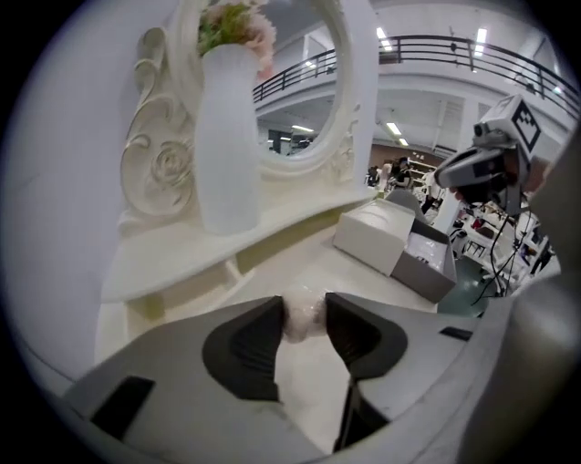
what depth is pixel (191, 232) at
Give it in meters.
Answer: Estimated at 0.178 meters.
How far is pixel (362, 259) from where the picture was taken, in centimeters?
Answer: The depth is 25.7 centimeters.
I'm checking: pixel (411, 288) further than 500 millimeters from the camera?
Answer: no
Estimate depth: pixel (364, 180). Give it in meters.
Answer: Around 0.733 meters.
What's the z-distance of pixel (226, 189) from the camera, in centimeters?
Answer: 16.0 centimeters.
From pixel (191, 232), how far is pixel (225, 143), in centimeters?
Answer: Close to 13.1 centimeters.
